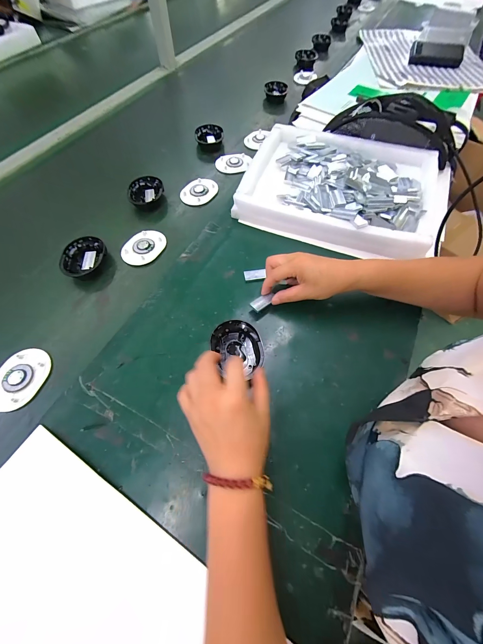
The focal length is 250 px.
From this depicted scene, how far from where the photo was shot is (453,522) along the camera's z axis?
15.0cm

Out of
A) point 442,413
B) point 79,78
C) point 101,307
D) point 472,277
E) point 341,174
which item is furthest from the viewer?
point 79,78

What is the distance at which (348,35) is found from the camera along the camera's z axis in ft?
3.298

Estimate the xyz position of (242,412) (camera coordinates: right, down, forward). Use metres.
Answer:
(0.001, 0.090, 0.253)

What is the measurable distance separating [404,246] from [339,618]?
19.26 inches

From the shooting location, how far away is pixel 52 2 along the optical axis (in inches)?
42.65

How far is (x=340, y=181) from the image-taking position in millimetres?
499

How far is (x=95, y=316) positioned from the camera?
408mm

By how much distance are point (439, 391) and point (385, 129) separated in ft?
1.946

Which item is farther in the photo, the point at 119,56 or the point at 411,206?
the point at 119,56

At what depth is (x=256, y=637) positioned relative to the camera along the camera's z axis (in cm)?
19.4

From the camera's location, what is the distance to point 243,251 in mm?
477

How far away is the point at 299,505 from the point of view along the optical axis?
0.949ft

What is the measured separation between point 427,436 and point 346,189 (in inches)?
17.77

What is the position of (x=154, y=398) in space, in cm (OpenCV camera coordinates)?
(-11.8, 10.4, 34.5)

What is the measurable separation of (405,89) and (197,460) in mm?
1074

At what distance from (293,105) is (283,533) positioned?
0.986 meters

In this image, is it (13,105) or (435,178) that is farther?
(13,105)

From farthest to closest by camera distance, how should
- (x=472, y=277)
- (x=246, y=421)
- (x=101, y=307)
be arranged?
(x=101, y=307) → (x=472, y=277) → (x=246, y=421)

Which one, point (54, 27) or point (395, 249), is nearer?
point (395, 249)

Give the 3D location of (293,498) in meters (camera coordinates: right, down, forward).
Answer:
(0.059, 0.202, 0.291)

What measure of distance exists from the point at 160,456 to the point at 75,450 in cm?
10.7

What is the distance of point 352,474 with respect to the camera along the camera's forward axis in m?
0.275
